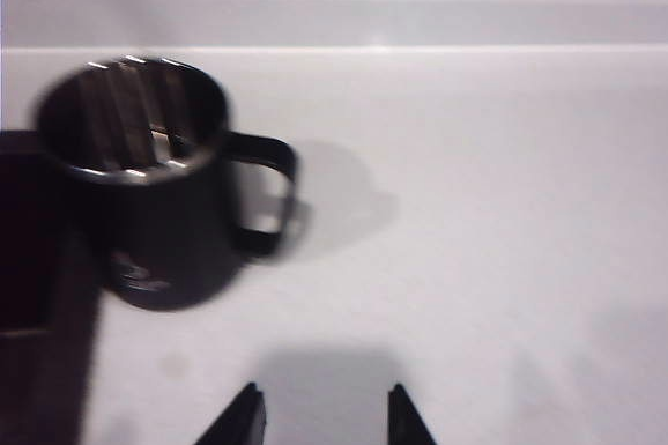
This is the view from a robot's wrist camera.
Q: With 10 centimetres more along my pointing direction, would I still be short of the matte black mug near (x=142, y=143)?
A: yes
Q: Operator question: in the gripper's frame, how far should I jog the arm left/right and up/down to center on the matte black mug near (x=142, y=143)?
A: left by 123 millimetres, down by 44 millimetres
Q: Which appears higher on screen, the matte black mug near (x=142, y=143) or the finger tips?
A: the matte black mug near (x=142, y=143)
